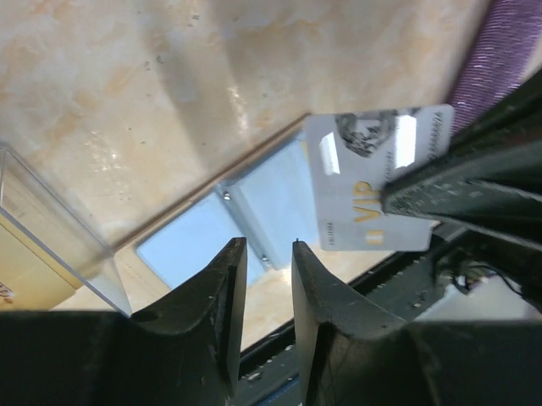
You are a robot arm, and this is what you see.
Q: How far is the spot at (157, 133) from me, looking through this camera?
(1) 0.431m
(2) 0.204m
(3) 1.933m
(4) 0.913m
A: 2
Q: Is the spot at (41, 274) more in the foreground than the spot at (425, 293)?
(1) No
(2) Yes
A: 2
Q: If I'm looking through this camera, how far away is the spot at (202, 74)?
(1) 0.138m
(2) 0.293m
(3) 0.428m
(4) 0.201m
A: 4
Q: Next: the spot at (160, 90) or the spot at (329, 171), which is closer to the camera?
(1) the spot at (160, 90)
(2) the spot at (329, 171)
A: 2
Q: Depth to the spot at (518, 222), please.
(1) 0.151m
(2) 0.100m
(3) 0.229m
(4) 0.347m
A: 1
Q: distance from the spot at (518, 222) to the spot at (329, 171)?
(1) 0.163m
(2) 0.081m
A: 2
